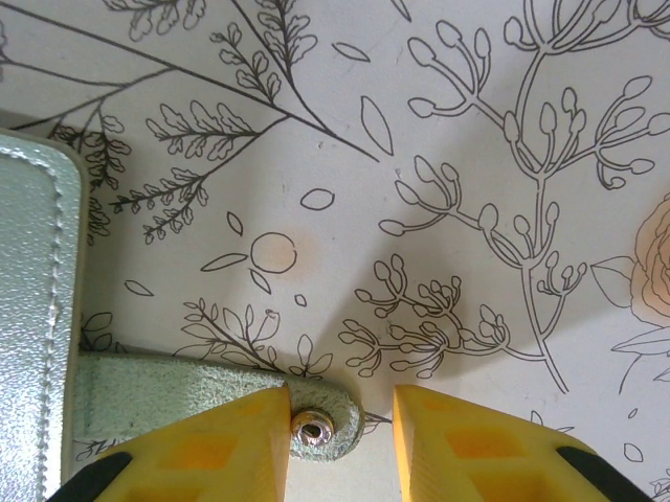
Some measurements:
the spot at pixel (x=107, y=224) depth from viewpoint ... 76mm.
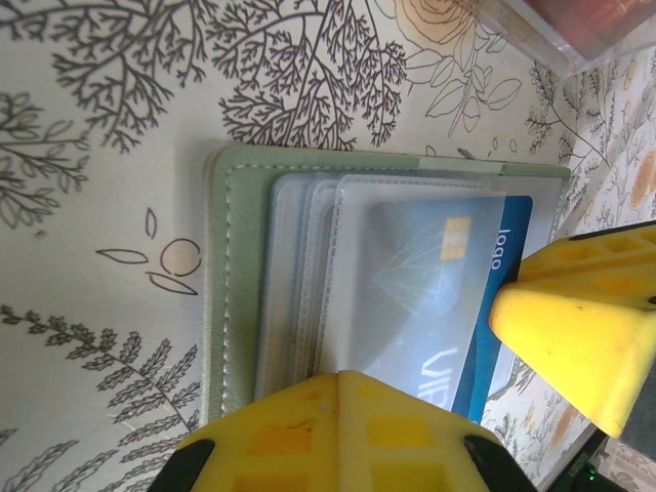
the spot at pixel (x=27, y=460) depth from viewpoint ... 64mm.
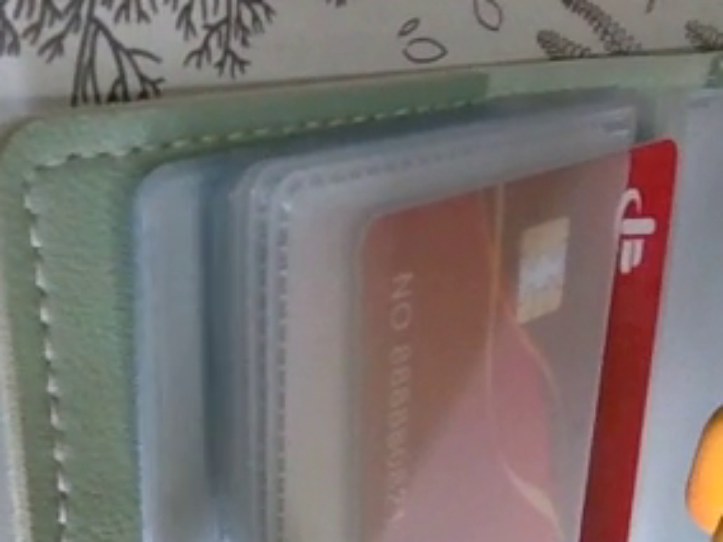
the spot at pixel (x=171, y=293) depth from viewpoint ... 83mm.
